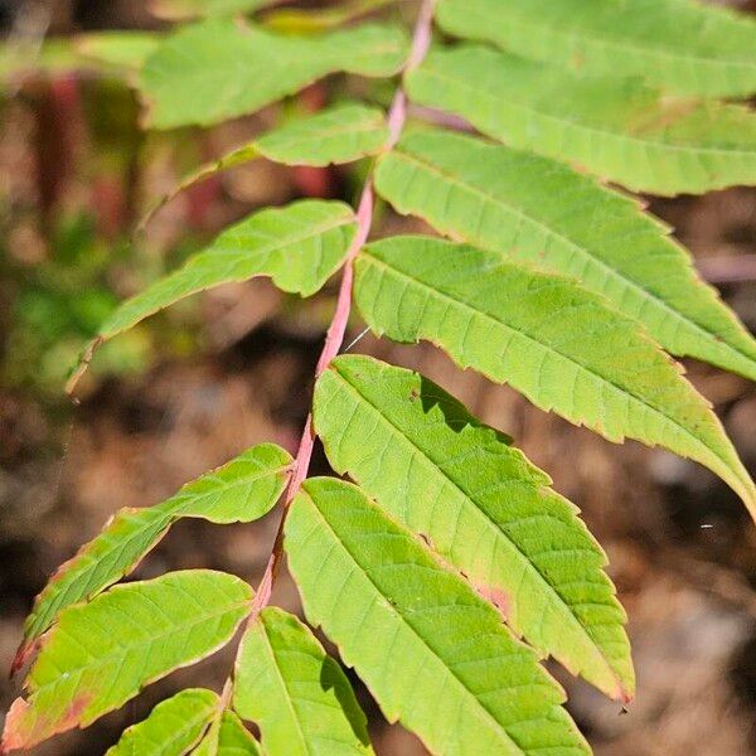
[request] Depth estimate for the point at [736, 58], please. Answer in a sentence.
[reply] The point at [736, 58] lies at roughly 302 millimeters from the camera.
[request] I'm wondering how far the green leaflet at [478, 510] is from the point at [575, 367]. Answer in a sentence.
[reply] Between the point at [575, 367] and the green leaflet at [478, 510], the distance is 30 millimeters.
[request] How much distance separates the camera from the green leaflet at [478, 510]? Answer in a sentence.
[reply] Looking through the camera, the green leaflet at [478, 510] is about 219 millimeters away.
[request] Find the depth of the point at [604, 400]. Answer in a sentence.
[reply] The distance from the camera to the point at [604, 400] is 224 millimeters.
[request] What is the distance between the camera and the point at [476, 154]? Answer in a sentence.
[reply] In this image, the depth of the point at [476, 154] is roughly 278 millimeters.
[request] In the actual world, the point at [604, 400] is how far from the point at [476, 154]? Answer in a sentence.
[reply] Measured point to point, the point at [604, 400] and the point at [476, 154] are 75 millimeters apart.
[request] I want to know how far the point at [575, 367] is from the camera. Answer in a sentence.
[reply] Looking through the camera, the point at [575, 367] is about 228 millimeters away.
